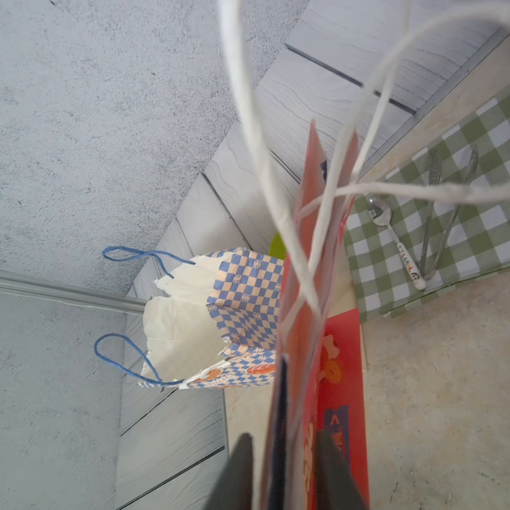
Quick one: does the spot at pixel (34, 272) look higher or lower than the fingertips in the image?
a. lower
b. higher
b
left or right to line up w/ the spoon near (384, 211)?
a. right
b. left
a
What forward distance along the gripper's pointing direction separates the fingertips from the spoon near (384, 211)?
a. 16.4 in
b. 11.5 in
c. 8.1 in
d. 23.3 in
a
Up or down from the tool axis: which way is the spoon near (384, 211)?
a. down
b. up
a
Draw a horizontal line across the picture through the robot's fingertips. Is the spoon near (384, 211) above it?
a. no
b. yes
b
